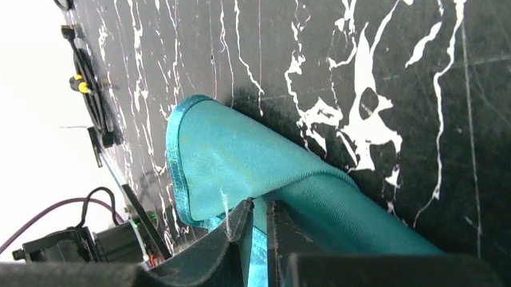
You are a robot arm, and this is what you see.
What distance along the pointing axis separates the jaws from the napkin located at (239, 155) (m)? 0.010 meters
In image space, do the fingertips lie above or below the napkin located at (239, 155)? below
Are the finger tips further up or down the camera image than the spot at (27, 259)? up
